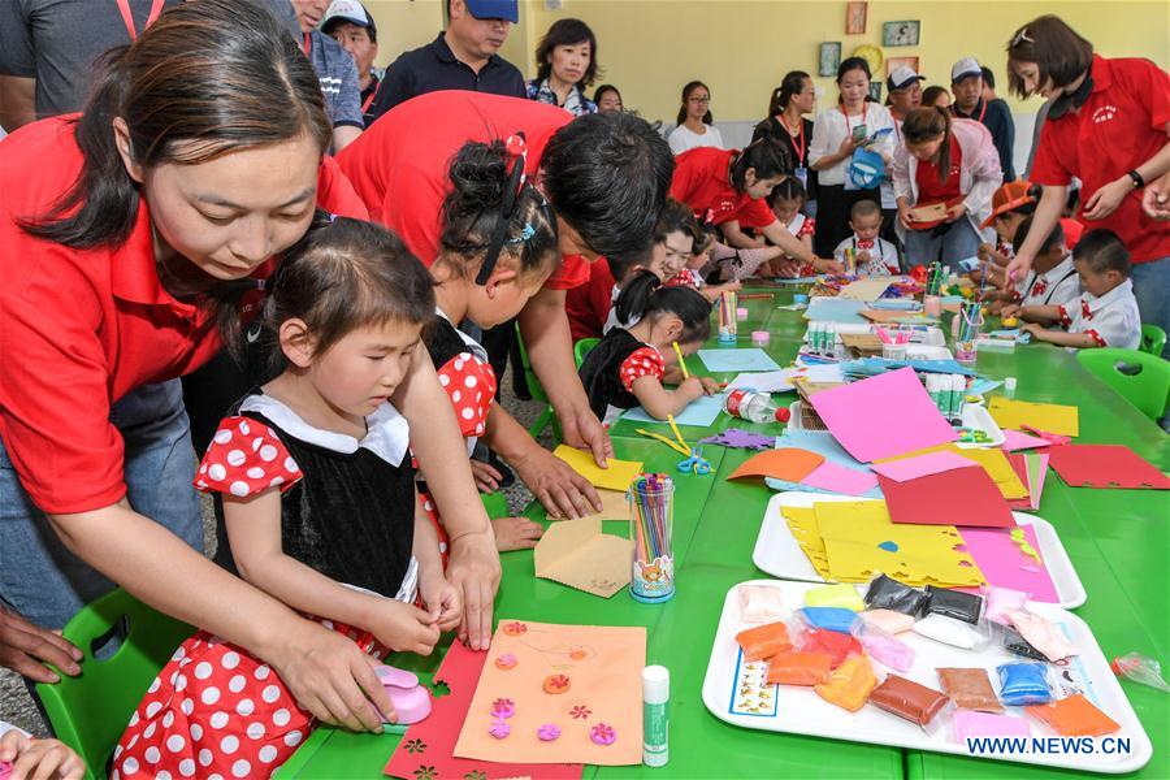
I'd like the distance from the camera to the blue construction paper seen at (688,415). I need it in m. Round it. 2.2 m
I'd like the distance from the camera to the spot at pixel (5,222). I need it in m. Round it. 1.3 m
I'd like the distance from the camera to the red construction paper seen at (948,499). I need it in m. Round it. 1.7 m
I'd like the distance from the camera to the yellow construction paper seen at (900,563). I need it in m. Round it. 1.6 m
